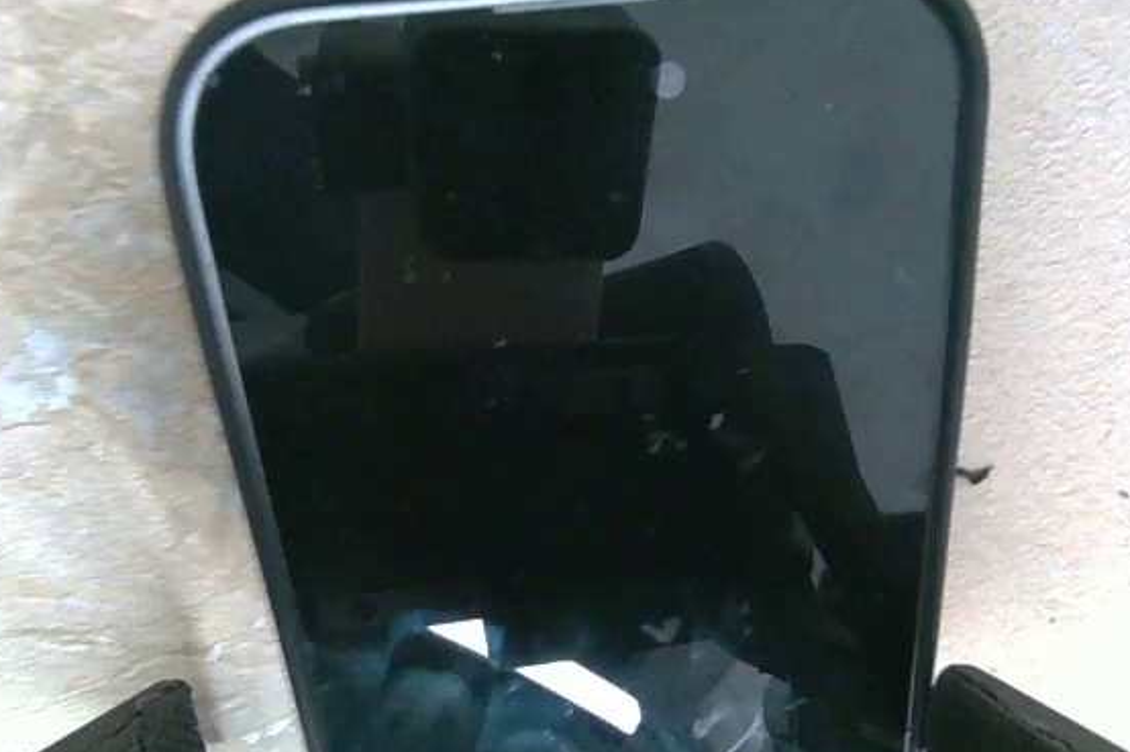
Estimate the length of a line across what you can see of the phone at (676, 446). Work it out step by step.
Actual span ≈ 7.8 cm
Edges: (231, 446), (953, 446)
Span in the image = 953 − 231 = 722 px
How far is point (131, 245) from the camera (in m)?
0.080
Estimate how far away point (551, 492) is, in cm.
8.5
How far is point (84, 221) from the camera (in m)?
0.079
